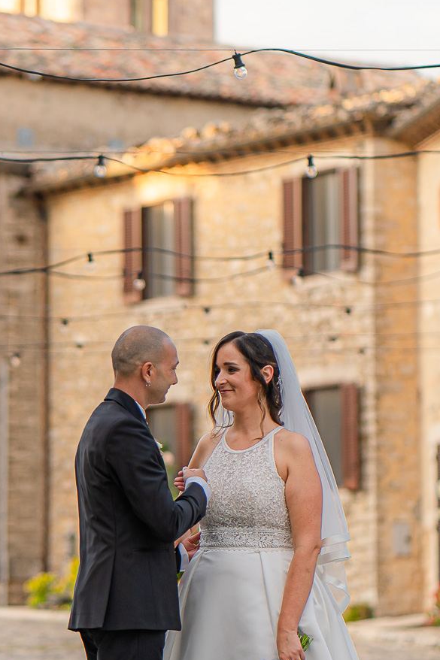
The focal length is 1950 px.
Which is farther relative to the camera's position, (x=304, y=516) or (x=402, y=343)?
(x=402, y=343)

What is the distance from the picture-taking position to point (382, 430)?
78.0 feet

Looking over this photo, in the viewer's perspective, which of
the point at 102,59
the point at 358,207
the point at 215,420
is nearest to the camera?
the point at 215,420

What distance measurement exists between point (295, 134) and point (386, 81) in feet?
35.8

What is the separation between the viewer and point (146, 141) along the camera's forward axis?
101 ft

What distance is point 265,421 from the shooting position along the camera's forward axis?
6.19m

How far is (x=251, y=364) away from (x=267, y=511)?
460mm

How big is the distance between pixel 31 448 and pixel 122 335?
22.4 m

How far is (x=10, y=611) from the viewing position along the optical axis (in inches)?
1027

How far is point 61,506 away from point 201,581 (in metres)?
21.7

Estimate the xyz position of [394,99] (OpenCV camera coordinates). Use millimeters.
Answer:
(2120, -2803, 23771)

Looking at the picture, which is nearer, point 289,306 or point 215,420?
point 215,420

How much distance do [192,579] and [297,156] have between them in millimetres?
18666

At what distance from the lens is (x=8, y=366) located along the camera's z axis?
27845 mm

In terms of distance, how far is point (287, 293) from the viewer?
982 inches

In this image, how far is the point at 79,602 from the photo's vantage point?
228 inches

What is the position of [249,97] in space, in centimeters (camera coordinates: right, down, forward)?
(48, -377, 3156)

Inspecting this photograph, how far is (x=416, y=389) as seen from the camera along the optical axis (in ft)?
79.4

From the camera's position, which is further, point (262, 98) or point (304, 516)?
point (262, 98)

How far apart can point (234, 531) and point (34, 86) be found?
24.2m

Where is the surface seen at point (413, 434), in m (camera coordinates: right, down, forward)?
(2.37, 1.28, 24.10)

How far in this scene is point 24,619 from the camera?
2456 cm

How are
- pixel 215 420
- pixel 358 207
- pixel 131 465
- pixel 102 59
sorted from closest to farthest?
pixel 131 465 < pixel 215 420 < pixel 358 207 < pixel 102 59
